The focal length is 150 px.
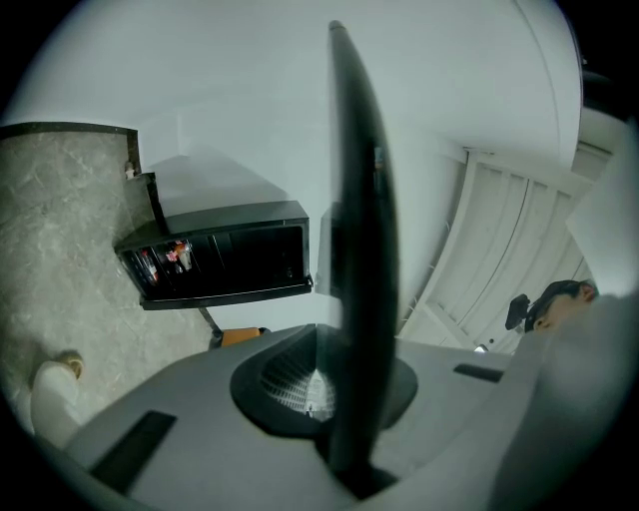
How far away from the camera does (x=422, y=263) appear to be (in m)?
1.63

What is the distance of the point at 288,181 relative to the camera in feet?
2.83

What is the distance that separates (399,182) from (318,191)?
0.67 m

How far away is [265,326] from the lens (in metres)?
1.46

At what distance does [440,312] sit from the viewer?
1.58 m

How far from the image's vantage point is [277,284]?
75.5 cm

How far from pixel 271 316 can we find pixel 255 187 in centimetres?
119.0

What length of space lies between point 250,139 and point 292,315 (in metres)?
1.51

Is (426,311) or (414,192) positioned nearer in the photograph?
(414,192)

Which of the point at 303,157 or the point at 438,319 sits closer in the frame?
the point at 303,157

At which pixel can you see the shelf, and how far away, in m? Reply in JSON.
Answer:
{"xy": [240, 257], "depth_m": 0.937}

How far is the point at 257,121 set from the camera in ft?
2.09

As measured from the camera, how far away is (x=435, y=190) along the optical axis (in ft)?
3.80

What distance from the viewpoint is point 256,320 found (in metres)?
1.38

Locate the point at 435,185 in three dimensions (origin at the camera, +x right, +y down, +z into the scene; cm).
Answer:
(108.4, -64.8, 113.1)

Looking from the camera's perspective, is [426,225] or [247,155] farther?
[426,225]

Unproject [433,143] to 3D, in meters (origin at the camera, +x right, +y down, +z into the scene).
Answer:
(0.936, -0.915, 0.890)

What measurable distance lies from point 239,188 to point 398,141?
1.13 meters

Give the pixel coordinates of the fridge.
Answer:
(215, 262)
